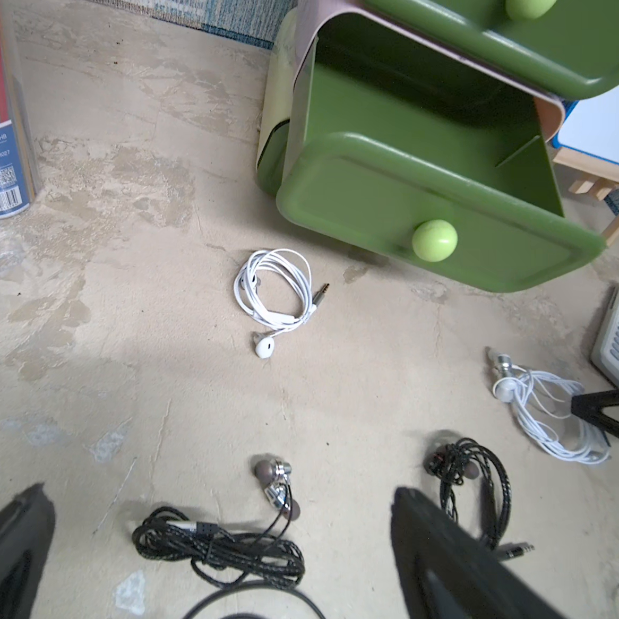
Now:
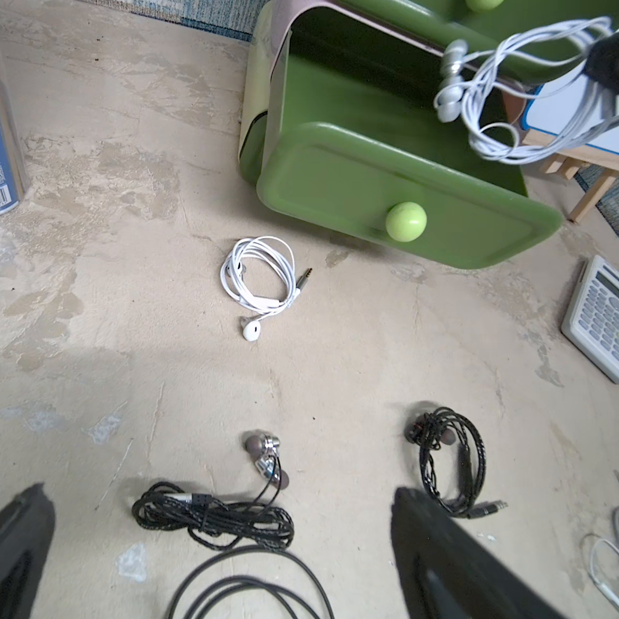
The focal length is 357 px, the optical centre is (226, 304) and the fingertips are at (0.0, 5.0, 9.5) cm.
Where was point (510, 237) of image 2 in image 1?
[547, 261]
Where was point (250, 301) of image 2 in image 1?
[264, 316]
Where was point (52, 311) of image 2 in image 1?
[59, 319]
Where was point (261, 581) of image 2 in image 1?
out of view
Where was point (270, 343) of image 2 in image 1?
[283, 361]
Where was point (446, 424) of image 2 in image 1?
[469, 457]
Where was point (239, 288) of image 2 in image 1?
[253, 302]
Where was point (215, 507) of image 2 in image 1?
[221, 537]
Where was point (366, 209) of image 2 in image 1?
[391, 225]
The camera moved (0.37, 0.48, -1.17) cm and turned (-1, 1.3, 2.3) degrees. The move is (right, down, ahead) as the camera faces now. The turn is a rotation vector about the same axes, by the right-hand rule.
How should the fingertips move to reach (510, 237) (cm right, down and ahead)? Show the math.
Same point in image 1: (547, 261)
Lens distortion: small
Corrected for the turn = (547, 261) rotated by (1, -1.3, -2.3) degrees = (531, 243)
Disparity in x = 531 − 510 = 21 px
Pixels from centre = 531 − 226 = 305 px
Depth = (focal length × move right − pixels from centre × move ahead) / disparity = (357 × 0.37 − 305 × (-1.17)) / 21 = (132.09 − (-356.85)) / 21 = 488.94 / 21 = 23.3 cm
Right of the camera ≈ 18.7 cm
Down from the camera ≈ -4.1 cm
Offset = (right, down, depth) − fingertips = (18.7, -4.1, 23.3) − (0.0, 5.0, 9.5) = (18.7, -9.1, 13.8) cm
If I closed now, would that point be between the fingertips? no
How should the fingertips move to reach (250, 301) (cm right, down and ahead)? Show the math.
Same point in image 1: (264, 316)
Lens distortion: small
Corrected for the turn = (264, 316) rotated by (1, -1.3, -2.3) degrees = (256, 308)
Disparity in y = 308 − 301 = 7 px, too small to triangulate
Depth by eye ≈ 27.9 cm
Right of the camera = (x − centre x) × depth / focal length = (250 − 226) × 27.9 / 357 = 1.9 cm
Down from the camera = (y − centre y) × depth / focal length = (301 − 304) × 27.9 / 357 = -0.2 cm
Offset = (right, down, depth) − fingertips = (1.9, -0.2, 27.9) − (0.0, 5.0, 9.5) = (1.9, -5.2, 18.4) cm
If I closed now, would that point be between the fingertips? no
